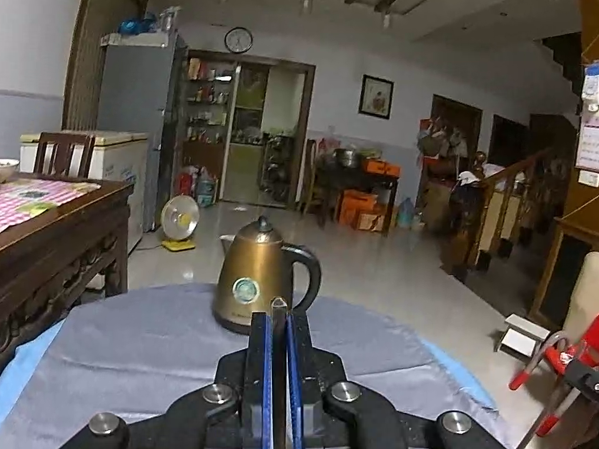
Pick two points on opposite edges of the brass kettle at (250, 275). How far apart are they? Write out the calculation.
Real size ≈ 21.5 cm
Endpoints: (215, 289), (310, 252)
Size in the image = sqrt((310 - 215)^2 + (289 - 252)^2) = 102 px
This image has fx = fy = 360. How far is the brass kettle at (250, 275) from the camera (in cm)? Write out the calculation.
Depth = focal length * real size / size in the image = 360 * 21.5 / 102 = 75.9 cm
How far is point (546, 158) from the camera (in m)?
3.02
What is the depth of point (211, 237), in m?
3.38
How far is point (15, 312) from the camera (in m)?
0.51
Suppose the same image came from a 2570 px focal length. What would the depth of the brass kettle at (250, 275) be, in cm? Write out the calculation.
Depth = focal length * real size / size in the image = 2570 * 21.5 / 102 = 541.7 cm
